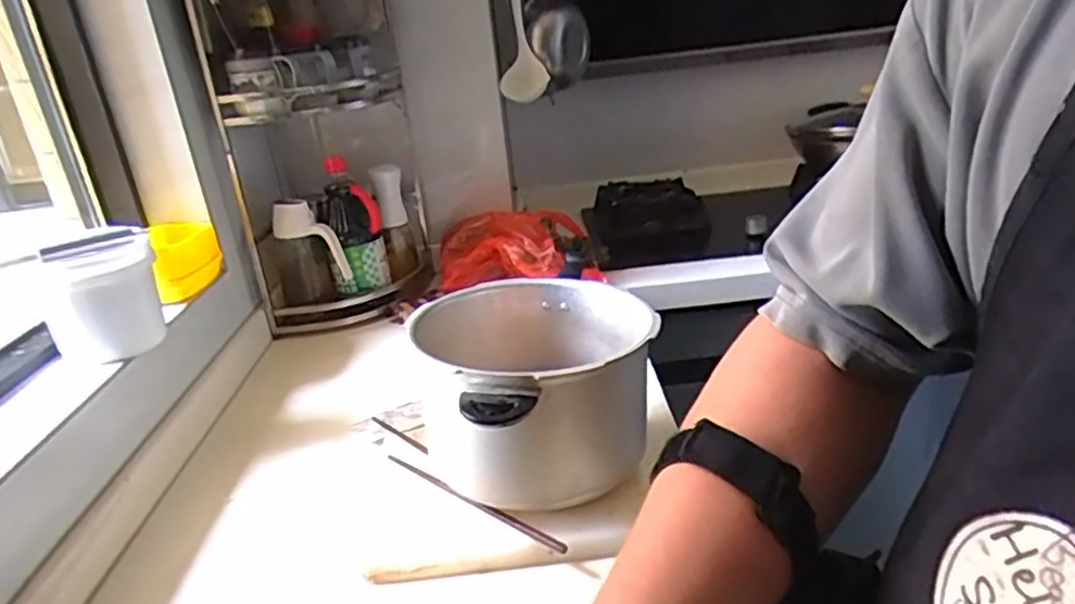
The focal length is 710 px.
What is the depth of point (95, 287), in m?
0.73
